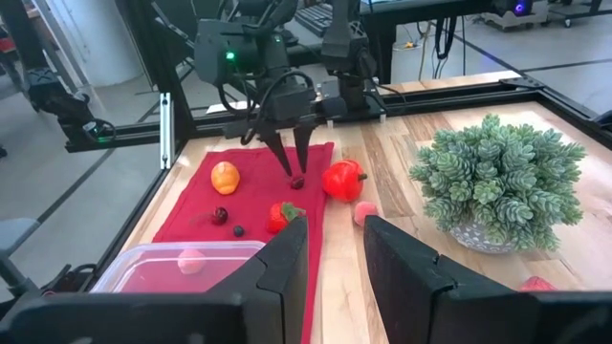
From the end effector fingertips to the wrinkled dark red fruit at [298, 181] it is 0.374m.
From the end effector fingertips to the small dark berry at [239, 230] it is 0.323m.
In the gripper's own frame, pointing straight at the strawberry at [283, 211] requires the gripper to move down.
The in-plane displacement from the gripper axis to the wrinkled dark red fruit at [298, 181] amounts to 0.023m to the left and 0.125m down.
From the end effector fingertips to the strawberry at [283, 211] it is 0.292m.
